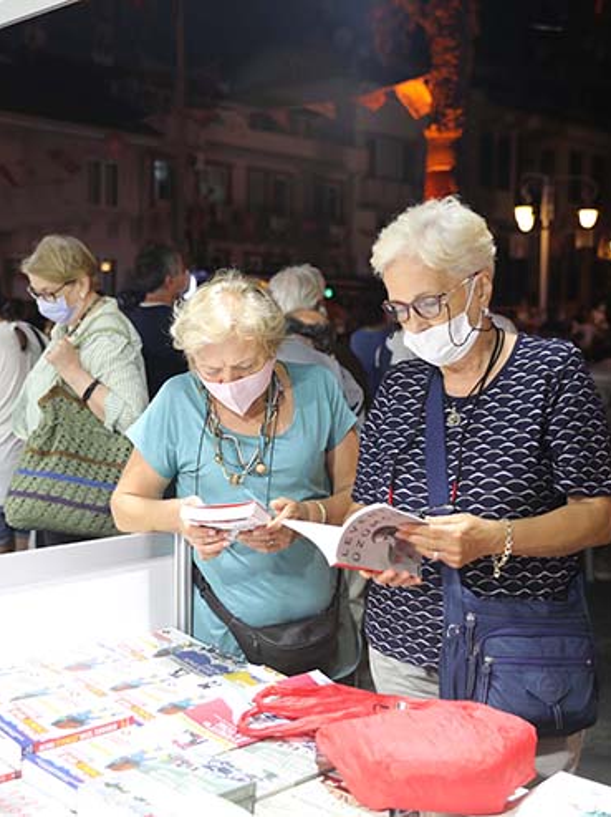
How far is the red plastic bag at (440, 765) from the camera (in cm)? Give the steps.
Endpoints: (317, 749), (536, 762)
Actual size ≈ 27.2 cm
Apparent size = √((536 − 317)² + (762 − 749)²) = 219 px
Focal length ≈ 1080 px
Distance from the camera = focal length × actual size / apparent size = 1080 × 27.2 / 219 = 134.1 cm
